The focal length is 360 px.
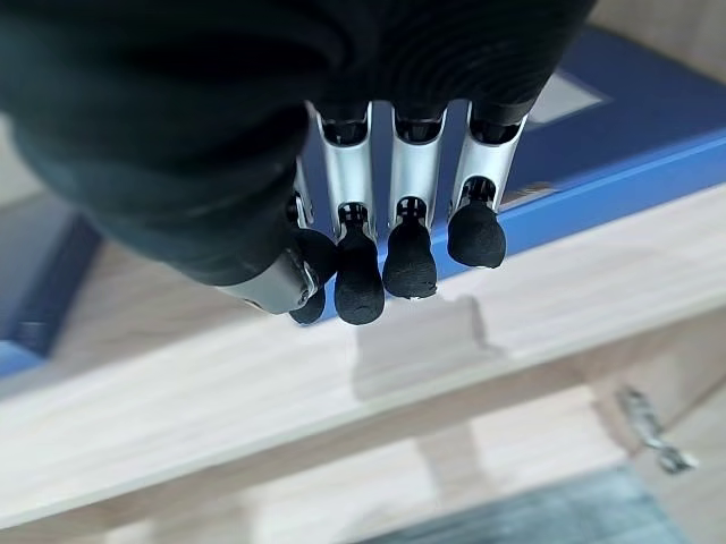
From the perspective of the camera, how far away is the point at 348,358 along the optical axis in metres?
0.25

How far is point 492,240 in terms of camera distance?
4.57 inches

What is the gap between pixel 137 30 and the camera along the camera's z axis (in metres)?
0.04

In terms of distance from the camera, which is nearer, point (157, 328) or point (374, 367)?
point (374, 367)

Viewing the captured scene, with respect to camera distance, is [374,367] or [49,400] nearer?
[374,367]

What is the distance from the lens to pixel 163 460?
234 mm

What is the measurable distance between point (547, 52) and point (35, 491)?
14.03 inches

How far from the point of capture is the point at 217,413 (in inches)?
9.71

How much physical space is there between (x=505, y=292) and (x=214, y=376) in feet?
0.71

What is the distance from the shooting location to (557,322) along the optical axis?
0.23m

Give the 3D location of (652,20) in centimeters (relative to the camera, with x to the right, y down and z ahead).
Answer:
(22.3, -19.5, 25.4)

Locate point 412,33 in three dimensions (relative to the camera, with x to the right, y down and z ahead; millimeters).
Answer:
(12, -45, 63)

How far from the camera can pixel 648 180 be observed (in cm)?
22.9

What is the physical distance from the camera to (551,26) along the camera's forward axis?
0.209ft

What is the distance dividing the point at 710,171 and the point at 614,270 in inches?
3.53

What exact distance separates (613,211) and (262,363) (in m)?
0.27

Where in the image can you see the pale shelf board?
(340, 387)

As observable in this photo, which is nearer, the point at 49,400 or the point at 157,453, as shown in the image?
the point at 157,453
